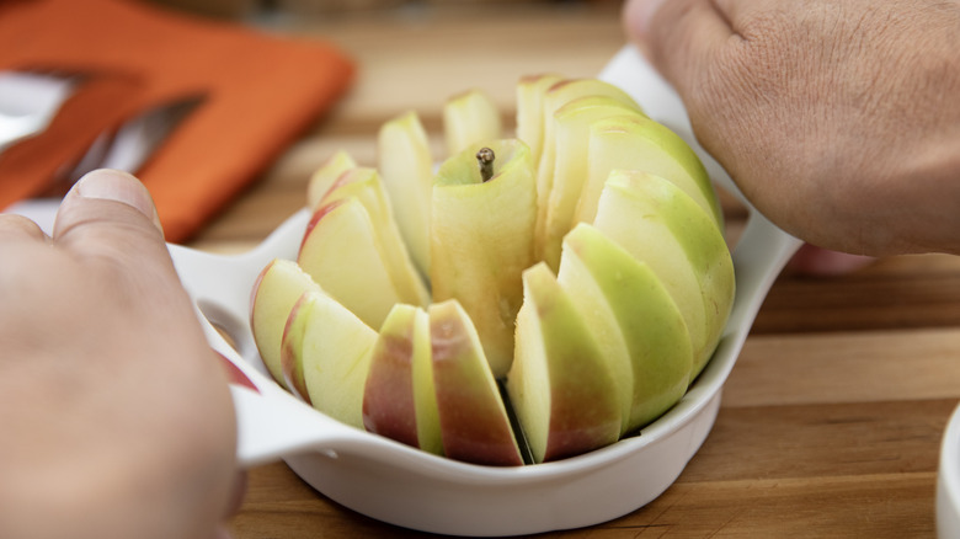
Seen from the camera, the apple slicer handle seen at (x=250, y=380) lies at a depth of 29 cm.
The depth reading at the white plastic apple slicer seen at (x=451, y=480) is 28 cm.
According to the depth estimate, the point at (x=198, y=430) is 24 cm from the camera.
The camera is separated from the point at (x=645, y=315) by 28 cm.
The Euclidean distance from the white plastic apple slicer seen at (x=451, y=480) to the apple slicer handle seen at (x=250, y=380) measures 5 cm.
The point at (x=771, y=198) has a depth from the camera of 31 cm.
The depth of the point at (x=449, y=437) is 28 cm.
